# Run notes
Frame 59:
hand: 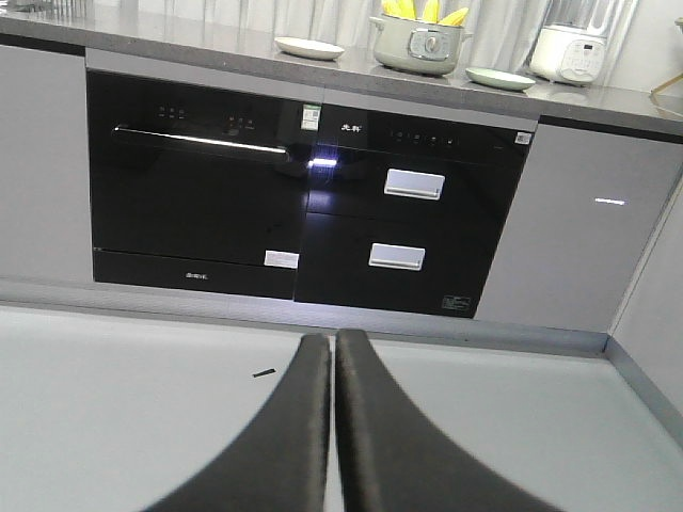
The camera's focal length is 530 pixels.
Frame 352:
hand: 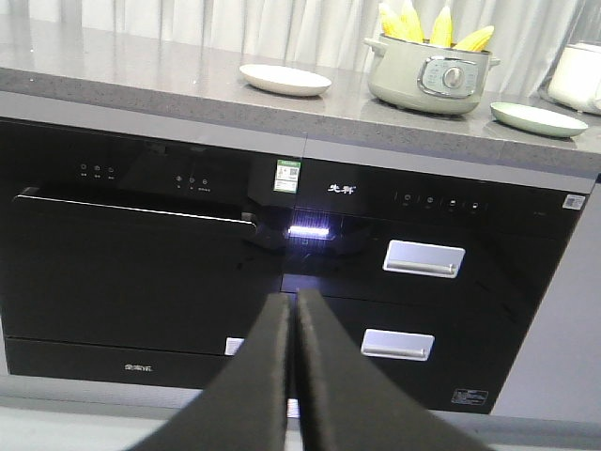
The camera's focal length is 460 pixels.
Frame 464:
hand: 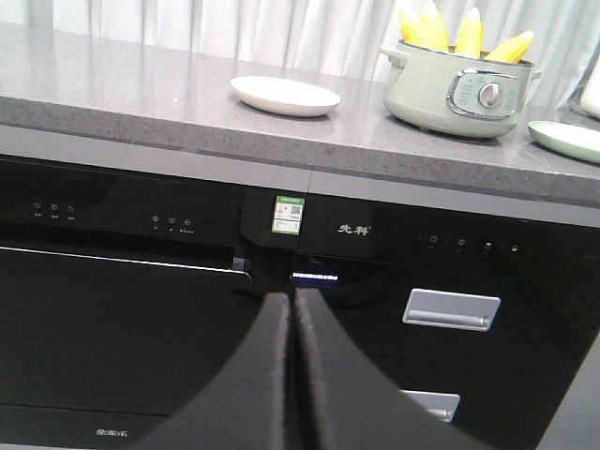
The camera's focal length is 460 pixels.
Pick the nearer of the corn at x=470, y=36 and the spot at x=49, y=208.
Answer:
The spot at x=49, y=208.
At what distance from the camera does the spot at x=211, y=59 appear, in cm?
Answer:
About 116 cm.
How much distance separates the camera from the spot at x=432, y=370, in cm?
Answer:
About 89 cm.
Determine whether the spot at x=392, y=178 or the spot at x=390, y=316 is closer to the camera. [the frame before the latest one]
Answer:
The spot at x=392, y=178.
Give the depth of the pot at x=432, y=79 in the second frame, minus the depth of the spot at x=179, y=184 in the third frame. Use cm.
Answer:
20 cm.
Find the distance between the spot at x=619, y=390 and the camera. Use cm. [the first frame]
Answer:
About 165 cm.
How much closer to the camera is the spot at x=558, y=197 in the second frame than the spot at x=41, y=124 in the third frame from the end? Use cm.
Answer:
39 cm.
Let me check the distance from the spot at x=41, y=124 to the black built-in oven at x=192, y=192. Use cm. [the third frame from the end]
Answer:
About 40 cm.
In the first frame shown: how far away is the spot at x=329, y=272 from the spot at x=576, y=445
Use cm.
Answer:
About 80 cm.
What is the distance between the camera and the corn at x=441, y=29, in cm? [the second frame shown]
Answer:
About 105 cm.
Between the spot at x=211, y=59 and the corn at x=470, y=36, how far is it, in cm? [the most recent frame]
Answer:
About 61 cm.
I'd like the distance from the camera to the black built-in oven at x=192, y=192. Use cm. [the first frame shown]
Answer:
About 144 cm.
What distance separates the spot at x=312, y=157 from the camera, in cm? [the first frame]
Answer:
About 143 cm.
